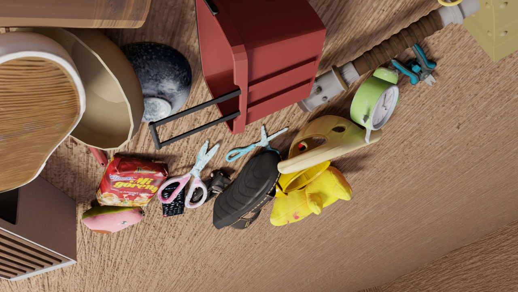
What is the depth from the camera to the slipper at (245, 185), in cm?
74.2
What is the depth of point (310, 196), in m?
0.812
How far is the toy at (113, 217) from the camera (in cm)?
72.9
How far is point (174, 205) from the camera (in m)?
0.754
